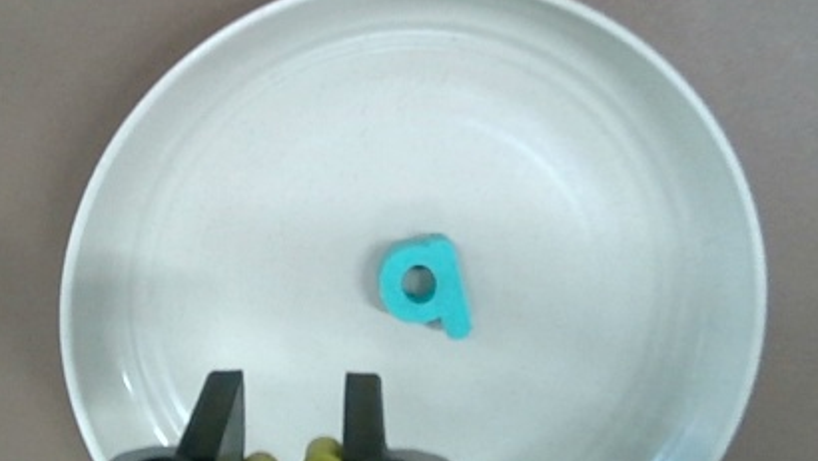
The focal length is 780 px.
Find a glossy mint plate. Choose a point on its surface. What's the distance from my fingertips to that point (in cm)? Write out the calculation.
Where the fingertips would meet: pixel (297, 422), depth ≈ 16.4 cm
Glossy mint plate: pixel (372, 112), depth ≈ 22.3 cm
Ahead = object depth - fingertip depth = 22.3 - 16.4 = 5.9 cm
Right of the fingertips ≈ 1.8 cm
Down from the fingertips ≈ -6.8 cm
Total distance = √(ahead² + right² + down²) = √(5.9² + 1.8² + (-6.8)²) = 9.2 cm
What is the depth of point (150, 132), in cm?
21.0
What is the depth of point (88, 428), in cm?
21.9
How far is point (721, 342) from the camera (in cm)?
22.6
